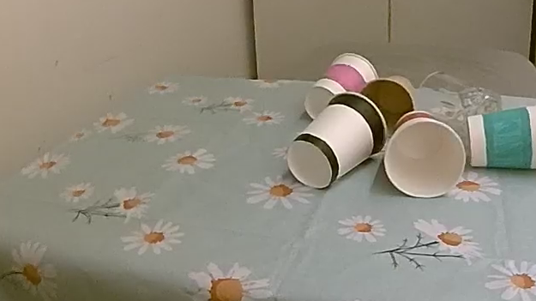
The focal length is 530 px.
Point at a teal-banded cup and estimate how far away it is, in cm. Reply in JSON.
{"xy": [524, 135], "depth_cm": 50.4}
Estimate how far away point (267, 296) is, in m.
0.37
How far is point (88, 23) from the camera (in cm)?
106.8
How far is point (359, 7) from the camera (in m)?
1.79
